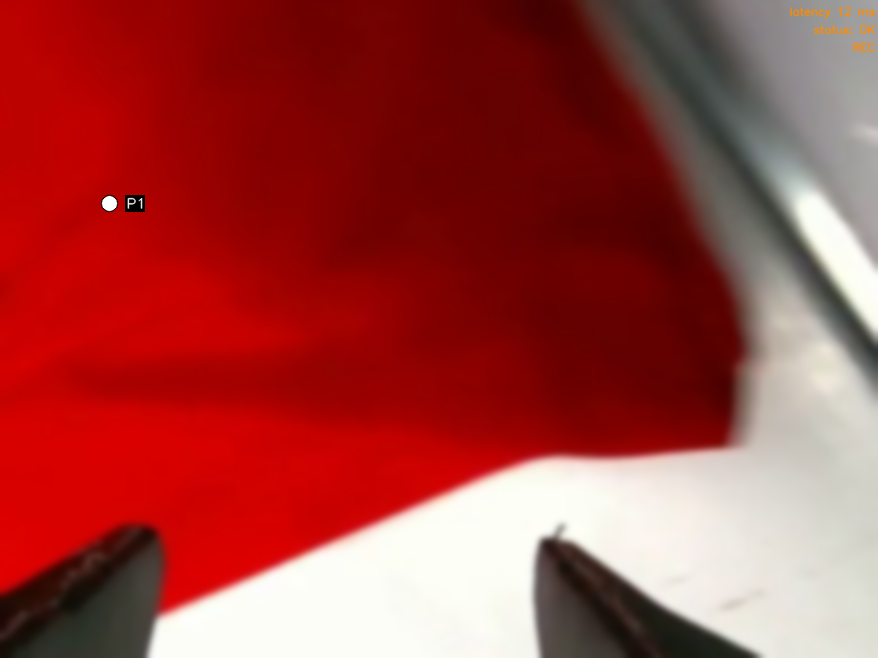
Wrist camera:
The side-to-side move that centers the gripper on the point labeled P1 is 5.7 cm left.
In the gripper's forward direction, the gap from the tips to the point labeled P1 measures 9.3 cm.
